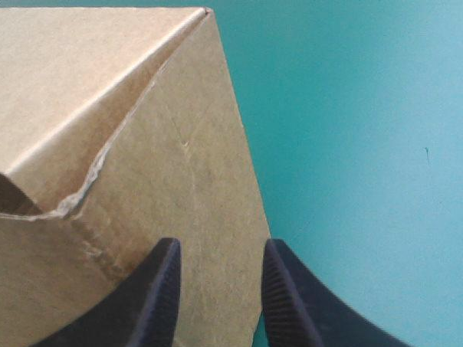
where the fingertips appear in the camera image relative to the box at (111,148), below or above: Below.
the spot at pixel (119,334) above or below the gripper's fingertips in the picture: Below.
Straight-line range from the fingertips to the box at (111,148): 52 mm.
